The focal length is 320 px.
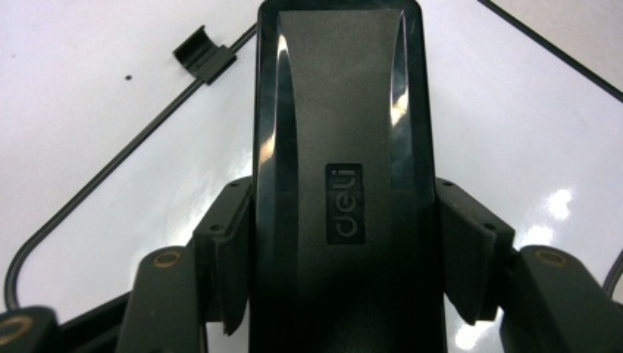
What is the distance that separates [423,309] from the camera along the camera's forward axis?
7.5 centimetres

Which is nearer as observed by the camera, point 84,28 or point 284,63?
point 284,63

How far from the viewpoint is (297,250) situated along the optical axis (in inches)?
3.02

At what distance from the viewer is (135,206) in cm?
11.5

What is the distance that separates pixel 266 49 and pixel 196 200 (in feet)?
0.199

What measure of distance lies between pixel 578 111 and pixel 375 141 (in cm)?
10.4

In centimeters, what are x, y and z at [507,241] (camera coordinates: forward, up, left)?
(6.2, -1.3, -3.8)

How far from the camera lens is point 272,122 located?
8.1cm

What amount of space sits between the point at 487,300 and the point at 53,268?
134 mm

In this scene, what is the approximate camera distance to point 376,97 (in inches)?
3.26

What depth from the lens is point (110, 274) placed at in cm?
11.0

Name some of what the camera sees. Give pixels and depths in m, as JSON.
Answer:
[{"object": "stapler", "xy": [341, 147], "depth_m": 0.080}]

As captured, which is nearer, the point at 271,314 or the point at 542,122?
the point at 271,314

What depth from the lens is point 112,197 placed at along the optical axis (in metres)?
0.116

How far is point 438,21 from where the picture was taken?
134 millimetres

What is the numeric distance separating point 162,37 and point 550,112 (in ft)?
0.533

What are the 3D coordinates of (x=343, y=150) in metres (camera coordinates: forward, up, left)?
(0.080, 0.007, -0.008)
